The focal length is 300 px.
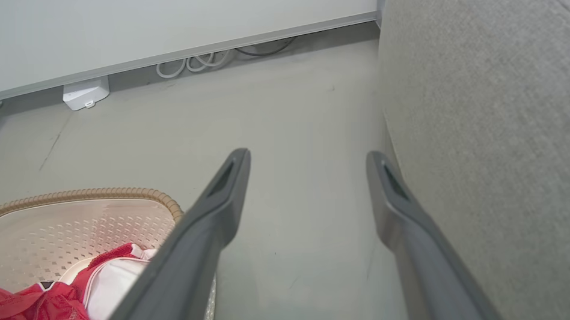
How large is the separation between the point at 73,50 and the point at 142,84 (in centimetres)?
14.7

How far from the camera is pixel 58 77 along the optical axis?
65.0cm

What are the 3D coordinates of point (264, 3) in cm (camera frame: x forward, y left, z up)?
(54.5, 4.1, 29.7)

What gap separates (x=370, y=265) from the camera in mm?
385

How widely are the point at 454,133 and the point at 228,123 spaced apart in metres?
0.469

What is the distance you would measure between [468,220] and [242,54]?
25.45 inches

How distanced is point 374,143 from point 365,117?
0.059 m

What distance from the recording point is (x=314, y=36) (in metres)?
0.696

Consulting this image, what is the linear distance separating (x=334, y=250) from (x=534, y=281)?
30.3cm

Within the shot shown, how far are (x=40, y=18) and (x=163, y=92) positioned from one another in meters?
0.246

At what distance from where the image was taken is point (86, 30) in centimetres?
56.7

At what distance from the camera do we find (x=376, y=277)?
1.236 ft

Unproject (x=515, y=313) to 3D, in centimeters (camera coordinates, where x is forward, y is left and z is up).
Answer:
(12.9, -10.8, -7.3)

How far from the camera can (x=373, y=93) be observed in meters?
0.553

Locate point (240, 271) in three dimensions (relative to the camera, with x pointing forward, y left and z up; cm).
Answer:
(41.9, 6.1, -15.3)

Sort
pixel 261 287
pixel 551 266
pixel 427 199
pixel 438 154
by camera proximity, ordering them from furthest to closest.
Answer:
pixel 261 287 → pixel 427 199 → pixel 438 154 → pixel 551 266

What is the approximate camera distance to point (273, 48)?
691 millimetres

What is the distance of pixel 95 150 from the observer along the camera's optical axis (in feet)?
2.017

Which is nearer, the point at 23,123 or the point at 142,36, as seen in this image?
the point at 142,36

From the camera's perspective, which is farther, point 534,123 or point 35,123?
point 35,123

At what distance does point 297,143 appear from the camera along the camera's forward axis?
52.3cm

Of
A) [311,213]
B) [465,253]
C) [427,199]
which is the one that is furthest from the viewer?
[311,213]

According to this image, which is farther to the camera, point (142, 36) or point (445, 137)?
point (142, 36)
